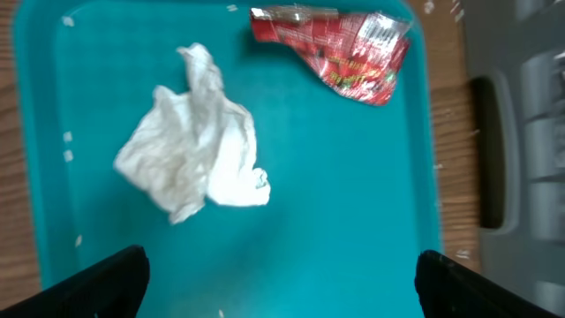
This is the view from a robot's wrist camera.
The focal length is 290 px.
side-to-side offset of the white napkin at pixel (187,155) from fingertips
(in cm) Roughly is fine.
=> Left 7 cm.
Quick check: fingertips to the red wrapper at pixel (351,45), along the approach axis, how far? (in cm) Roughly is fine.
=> ~17 cm.
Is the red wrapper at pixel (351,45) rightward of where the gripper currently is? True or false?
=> True.
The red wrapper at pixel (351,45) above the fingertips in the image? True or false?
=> True.
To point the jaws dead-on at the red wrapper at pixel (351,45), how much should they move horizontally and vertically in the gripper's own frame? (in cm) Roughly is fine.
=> Right 5 cm, up 5 cm.
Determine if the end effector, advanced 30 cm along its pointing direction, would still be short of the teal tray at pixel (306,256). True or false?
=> False.
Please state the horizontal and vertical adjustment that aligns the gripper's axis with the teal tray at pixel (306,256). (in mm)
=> Right 20 mm, down 105 mm.
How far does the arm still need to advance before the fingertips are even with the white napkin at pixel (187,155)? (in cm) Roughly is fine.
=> ~11 cm.
